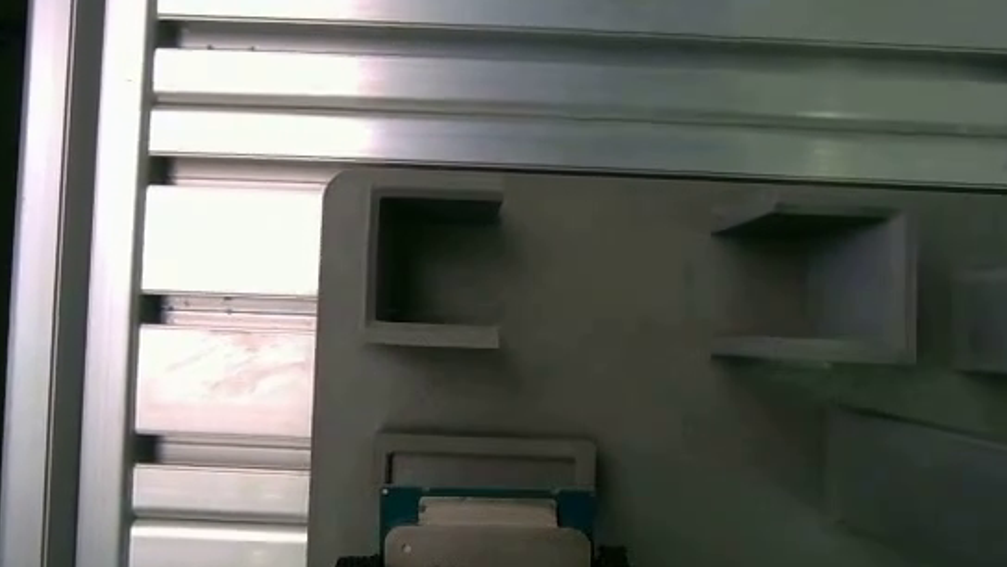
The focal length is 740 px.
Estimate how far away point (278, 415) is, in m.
0.209
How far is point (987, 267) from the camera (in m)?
0.197
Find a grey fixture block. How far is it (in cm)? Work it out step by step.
Location: (817, 278)
Edges: (717, 278), (915, 278)
Size in the image = 915 - 717 = 198 px
Physical size ≈ 5.0 cm
Depth = focal length × physical size / size in the image = 740 × 5.0 / 198 = 18.7 cm
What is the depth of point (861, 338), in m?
0.175
